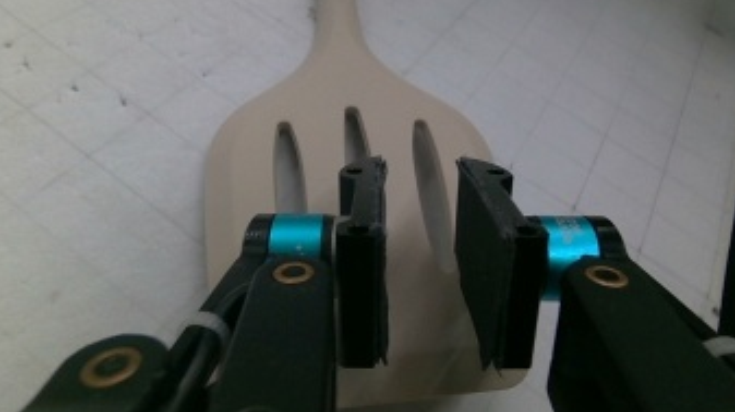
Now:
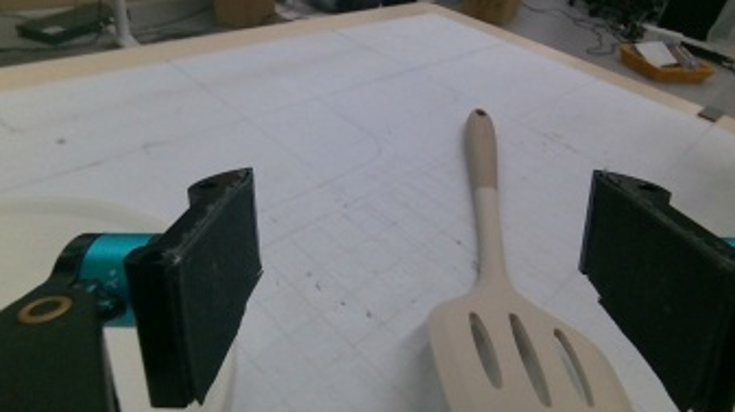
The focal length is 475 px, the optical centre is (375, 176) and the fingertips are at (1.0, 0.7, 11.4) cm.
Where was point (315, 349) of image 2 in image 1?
[11, 169]
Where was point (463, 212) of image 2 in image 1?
out of view
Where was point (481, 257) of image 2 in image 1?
[319, 7]
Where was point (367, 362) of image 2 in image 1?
[114, 179]
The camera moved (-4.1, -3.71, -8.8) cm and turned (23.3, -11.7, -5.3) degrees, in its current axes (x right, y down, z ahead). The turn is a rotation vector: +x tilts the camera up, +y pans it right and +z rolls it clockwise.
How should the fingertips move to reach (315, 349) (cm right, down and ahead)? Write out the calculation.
Match in image 1: (11, 169)
Lens distortion: small
With the camera's turn undone = (11, 169) rotated by (-23.3, 11.7, 5.3) degrees = (123, 332)
Shift in x = 123 - 315 = -192 px
Pixels from centre = 123 - 375 = -252 px
Depth = (focal length · move right - pixels from centre · move ahead) / shift = (475 · (-4.1) - (-252) · (-8.8)) / (-192) = (-1947.5 - 2217.6) / (-192) = -4165.1 / (-192) = 21.7 cm
Right of the camera = (x - centre x) · depth / focal length = (315 - 375) · 21.7 / 475 = -2.7 cm
Down from the camera = (y - centre y) · depth / focal length = (349 - 176) · 21.7 / 475 = 7.9 cm
From the fingertips = (right, down, depth) - fingertips = (-2.7, 7.9, 21.7) - (1.0, 0.7, 11.4) = (-3.7, 7.2, 10.3) cm
Between the fingers? no
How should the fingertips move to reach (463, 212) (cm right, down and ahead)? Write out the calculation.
Match in image 1: out of view, so can't triangulate
Depth ≈ 31.2 cm
Right of the camera = (x - centre x) · depth / focal length = (463 - 375) · 31.2 / 475 = 5.8 cm
Down from the camera = (y - centre y) · depth / focal length = (212 - 176) · 31.2 / 475 = 2.4 cm
From the fingertips = (right, down, depth) - fingertips = (5.8, 2.4, 31.2) - (1.0, 0.7, 11.4) = (4.8, 1.7, 19.8) cm
Between the fingers? no
